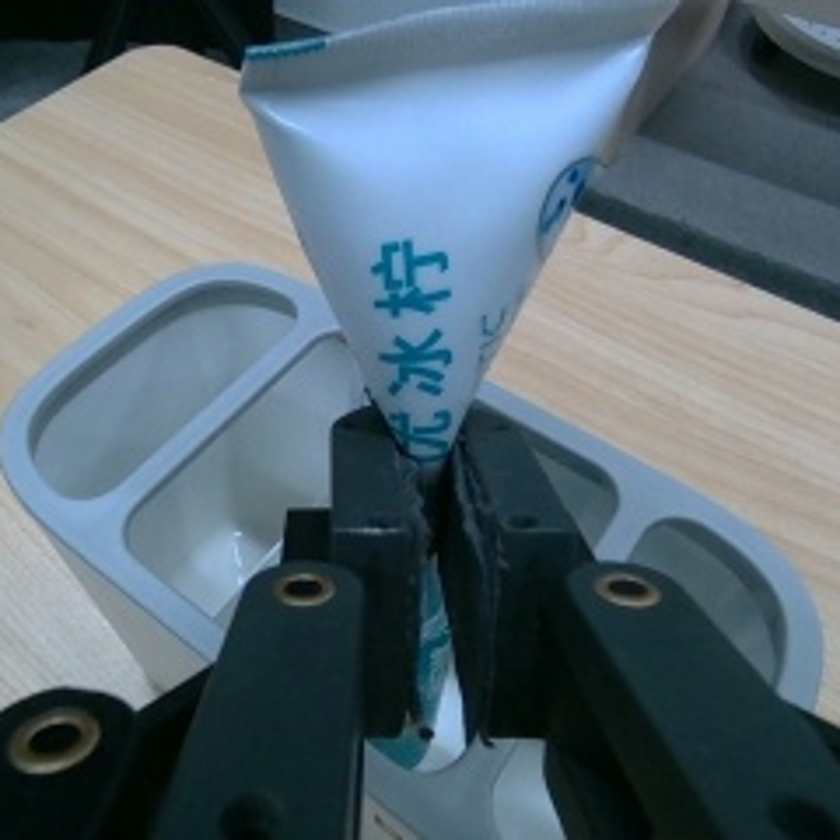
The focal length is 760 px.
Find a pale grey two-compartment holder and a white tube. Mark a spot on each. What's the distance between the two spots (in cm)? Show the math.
Pale grey two-compartment holder: pixel (222, 323), depth ≈ 18.4 cm
White tube: pixel (439, 113), depth ≈ 7.3 cm
Gap across the image ≈ 4.0 cm
Depth gap = 18.4 - 7.3 = 11.1 cm
Straight-line distance = √(gap across the image² + depth gap²) = √(4.0² + 11.1²) = 11.8 cm
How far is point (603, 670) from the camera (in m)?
0.063
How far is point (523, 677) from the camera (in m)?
0.079
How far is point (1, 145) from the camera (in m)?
0.398
